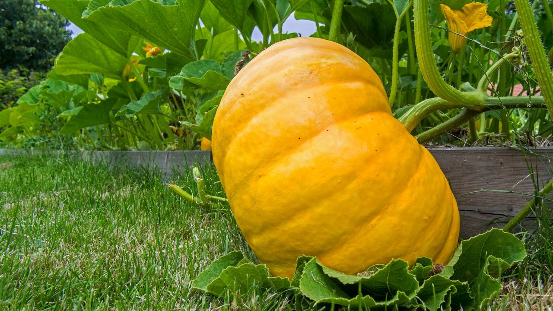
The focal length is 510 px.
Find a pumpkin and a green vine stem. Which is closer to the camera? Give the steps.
Pumpkin: at (326, 163), depth ≈ 66.7 cm
Green vine stem: at (444, 104), depth ≈ 80.2 cm
Comparison: 66.7 < 80.2
Answer: pumpkin
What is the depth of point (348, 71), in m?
0.746
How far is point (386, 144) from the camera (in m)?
0.693
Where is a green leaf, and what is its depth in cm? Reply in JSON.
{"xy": [236, 277], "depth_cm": 68.9}
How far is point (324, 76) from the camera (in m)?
0.727
